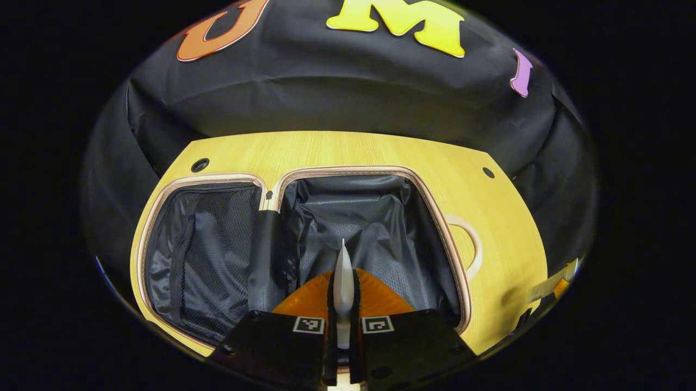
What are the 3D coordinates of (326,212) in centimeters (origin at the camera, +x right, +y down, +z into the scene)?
(-3.1, 2.6, 25.5)

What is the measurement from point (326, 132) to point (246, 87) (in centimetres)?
25.4

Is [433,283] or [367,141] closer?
[433,283]

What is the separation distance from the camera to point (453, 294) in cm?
14.7

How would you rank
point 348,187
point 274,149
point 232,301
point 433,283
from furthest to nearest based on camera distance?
point 274,149
point 348,187
point 433,283
point 232,301

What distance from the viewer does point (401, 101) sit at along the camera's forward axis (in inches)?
13.97

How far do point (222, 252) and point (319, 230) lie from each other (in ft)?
0.46

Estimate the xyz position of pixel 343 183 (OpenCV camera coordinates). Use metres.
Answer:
(-0.005, -0.024, 0.256)

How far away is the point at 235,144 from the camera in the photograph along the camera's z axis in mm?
360

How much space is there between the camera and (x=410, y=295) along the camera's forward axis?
0.18 metres

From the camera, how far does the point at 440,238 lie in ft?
0.64

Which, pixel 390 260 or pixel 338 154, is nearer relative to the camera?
pixel 390 260

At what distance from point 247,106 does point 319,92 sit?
18.2 cm

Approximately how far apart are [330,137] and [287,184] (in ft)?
0.79

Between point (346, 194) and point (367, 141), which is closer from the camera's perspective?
point (346, 194)

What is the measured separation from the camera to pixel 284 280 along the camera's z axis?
16.3cm

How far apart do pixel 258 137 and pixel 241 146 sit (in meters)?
0.05

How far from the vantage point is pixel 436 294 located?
16.8 cm

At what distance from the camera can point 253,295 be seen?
0.12 m

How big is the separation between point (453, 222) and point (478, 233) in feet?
0.24

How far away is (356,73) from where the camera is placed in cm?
28.3

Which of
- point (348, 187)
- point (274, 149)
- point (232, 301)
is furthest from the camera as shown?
point (274, 149)

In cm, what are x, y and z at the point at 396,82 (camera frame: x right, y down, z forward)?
(11.5, -30.6, 30.4)
